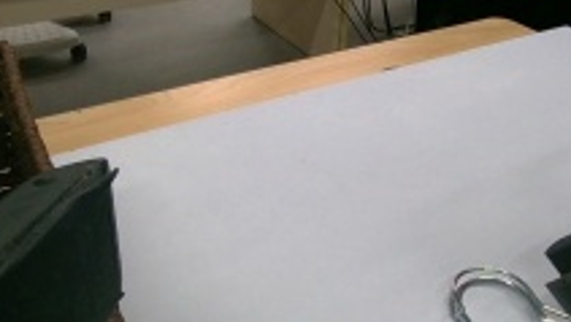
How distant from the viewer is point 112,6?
1.482 m

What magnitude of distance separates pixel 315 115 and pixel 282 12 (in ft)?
5.360

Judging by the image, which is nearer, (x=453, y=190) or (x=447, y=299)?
(x=447, y=299)

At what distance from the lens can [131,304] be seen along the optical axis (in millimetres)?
337

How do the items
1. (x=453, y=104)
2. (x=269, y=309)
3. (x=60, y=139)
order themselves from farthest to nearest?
(x=453, y=104) > (x=60, y=139) > (x=269, y=309)

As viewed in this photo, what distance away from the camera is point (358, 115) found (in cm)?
51.7

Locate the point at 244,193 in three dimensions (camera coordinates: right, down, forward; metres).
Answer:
(-0.028, 0.023, 0.423)

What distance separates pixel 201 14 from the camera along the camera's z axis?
2289 mm

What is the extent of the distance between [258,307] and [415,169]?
0.181 meters

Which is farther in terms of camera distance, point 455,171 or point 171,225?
point 455,171

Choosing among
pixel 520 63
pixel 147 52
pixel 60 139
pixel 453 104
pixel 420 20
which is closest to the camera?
pixel 60 139

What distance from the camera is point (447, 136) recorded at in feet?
1.618

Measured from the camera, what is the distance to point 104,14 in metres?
2.186

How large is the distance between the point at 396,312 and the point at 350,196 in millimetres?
109

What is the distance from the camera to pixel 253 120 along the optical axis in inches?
19.85

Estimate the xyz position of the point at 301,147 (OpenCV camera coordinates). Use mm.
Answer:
(14, -11, 472)

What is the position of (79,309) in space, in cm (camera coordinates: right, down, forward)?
(-2.9, 2.1, 8.4)

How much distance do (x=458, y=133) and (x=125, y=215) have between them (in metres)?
0.279

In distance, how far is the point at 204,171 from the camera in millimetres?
442

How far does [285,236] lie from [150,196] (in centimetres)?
10.3

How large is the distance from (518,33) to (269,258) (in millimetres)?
524

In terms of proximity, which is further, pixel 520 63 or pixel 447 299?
pixel 520 63

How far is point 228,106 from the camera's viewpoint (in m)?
0.560
